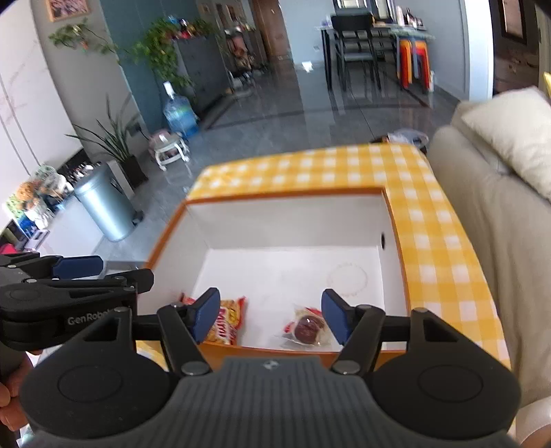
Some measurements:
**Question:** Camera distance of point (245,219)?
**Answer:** ~383 millimeters

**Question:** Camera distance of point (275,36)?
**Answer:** ~4270 millimeters

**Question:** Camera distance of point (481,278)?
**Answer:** ~285 millimeters

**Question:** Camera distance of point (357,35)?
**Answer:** ~2241 millimeters

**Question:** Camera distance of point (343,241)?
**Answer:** ~382 millimeters

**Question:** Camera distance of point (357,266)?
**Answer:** ~361 millimeters

